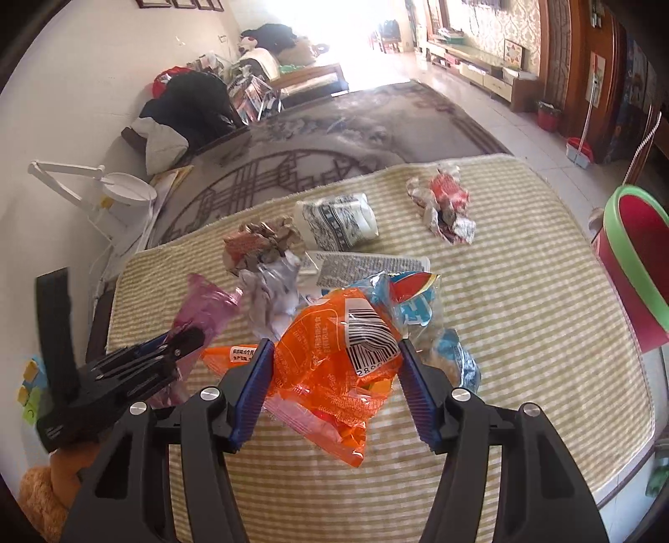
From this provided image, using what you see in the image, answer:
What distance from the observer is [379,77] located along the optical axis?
2.407m

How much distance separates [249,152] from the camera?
48.2 centimetres

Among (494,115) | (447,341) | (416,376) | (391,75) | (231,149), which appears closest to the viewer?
(416,376)

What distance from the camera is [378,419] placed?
194 mm

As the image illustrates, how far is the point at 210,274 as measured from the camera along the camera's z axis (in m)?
0.328

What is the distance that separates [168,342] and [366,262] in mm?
177

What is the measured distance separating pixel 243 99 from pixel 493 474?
1.581 meters

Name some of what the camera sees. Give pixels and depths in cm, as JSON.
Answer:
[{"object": "orange wrapper", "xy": [330, 363], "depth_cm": 10.8}, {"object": "striped mat", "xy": [522, 334], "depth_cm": 19.0}]

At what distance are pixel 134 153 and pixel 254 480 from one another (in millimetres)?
937

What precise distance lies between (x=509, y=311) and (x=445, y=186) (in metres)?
0.141

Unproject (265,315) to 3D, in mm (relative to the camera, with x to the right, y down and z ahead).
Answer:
(-60, 29, 215)

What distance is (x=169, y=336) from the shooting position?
0.179 meters

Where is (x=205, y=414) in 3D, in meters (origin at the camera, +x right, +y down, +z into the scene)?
(-0.038, 0.040, 0.062)

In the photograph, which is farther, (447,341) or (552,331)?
(552,331)

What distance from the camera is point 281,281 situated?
0.717 feet

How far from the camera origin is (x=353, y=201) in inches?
10.26

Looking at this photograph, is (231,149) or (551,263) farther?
(231,149)

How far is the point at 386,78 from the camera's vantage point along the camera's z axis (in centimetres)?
235.8
